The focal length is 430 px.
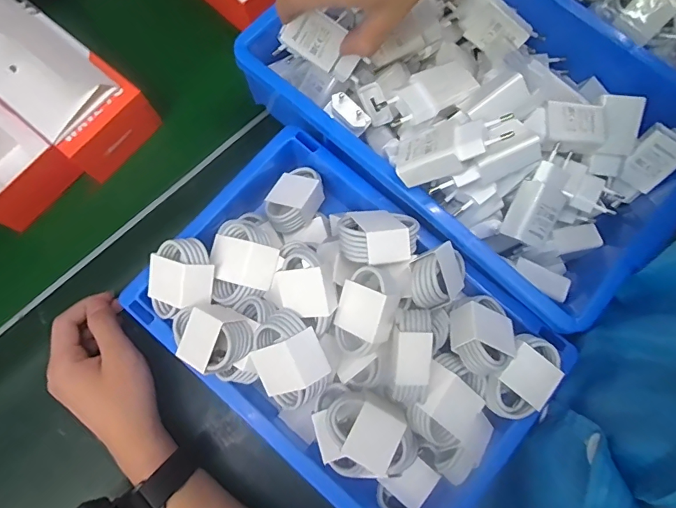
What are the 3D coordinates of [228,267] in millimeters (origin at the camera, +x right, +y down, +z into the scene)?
(-86, 10, 340)

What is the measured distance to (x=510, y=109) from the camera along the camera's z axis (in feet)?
1.102

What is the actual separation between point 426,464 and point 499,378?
9.6cm

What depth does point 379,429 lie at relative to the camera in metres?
0.306

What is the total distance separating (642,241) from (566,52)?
0.618 feet

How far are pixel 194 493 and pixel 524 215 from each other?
1.114 feet

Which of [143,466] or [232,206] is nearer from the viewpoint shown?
[143,466]

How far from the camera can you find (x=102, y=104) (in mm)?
407

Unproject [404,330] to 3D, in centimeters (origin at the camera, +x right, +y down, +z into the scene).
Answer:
(4.4, 5.1, 29.1)

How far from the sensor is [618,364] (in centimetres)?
30.7

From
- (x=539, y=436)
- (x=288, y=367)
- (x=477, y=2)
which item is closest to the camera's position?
(x=288, y=367)

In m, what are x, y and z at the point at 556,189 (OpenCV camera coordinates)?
(0.173, -0.051, 0.343)

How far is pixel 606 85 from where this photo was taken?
404 mm

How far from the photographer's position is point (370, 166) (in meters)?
0.347

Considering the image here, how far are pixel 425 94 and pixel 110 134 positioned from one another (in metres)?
0.303

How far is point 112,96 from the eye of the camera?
0.409 metres

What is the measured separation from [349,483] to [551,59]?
1.360 feet

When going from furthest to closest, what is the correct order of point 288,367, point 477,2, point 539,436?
point 477,2, point 539,436, point 288,367

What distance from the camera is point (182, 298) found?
1.092ft

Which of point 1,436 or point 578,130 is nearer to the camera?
point 578,130

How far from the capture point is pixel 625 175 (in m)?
0.378

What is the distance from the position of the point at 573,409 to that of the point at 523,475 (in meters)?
0.061
